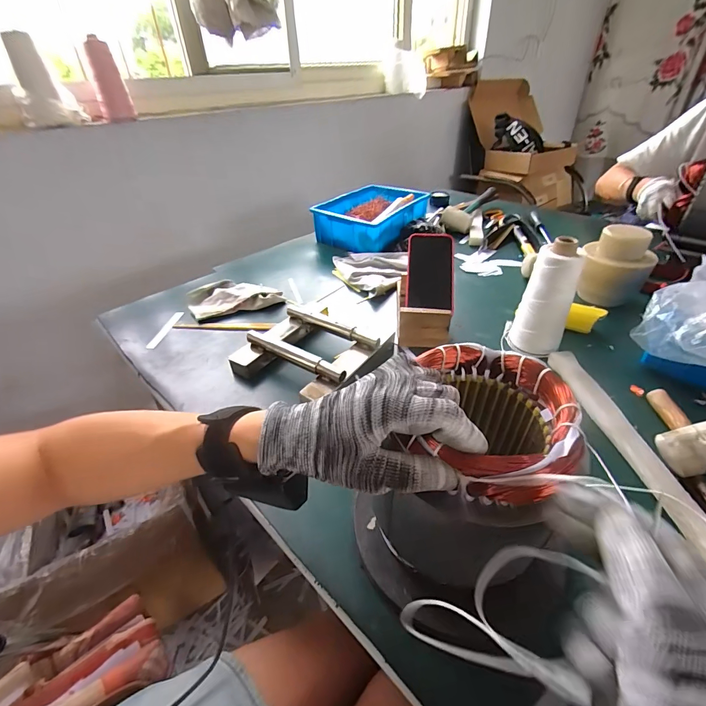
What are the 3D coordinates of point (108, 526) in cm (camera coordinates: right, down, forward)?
(-60.2, 42.7, 90.9)

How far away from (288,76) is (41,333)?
117.4 cm

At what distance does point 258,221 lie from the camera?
1.22 m

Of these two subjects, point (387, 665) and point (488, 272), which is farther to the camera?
point (488, 272)

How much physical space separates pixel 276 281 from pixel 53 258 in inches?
29.70

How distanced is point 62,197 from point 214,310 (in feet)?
2.29

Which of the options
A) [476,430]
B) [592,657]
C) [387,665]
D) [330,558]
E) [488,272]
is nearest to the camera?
[592,657]

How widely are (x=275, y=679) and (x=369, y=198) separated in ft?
3.36

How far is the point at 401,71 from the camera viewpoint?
57.60 inches

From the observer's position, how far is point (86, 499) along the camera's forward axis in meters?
0.29

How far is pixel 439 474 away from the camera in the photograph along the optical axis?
22.3cm

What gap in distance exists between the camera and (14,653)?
0.45 metres

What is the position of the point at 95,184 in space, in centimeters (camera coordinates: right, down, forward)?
(-68.3, -44.6, 98.0)

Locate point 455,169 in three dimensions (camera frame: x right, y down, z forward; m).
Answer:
(0.521, -0.937, 1.880)

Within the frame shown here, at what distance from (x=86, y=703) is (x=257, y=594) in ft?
2.06

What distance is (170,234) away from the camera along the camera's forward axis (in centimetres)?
112.3

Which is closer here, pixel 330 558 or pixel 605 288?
pixel 330 558

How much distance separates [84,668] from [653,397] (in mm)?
803

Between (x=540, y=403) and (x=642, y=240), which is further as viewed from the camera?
(x=642, y=240)

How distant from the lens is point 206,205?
114.1 centimetres

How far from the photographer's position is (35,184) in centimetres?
94.9

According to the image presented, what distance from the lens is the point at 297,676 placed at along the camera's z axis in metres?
0.47

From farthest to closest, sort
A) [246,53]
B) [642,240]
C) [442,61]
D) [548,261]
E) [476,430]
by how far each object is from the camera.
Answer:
1. [442,61]
2. [246,53]
3. [642,240]
4. [548,261]
5. [476,430]
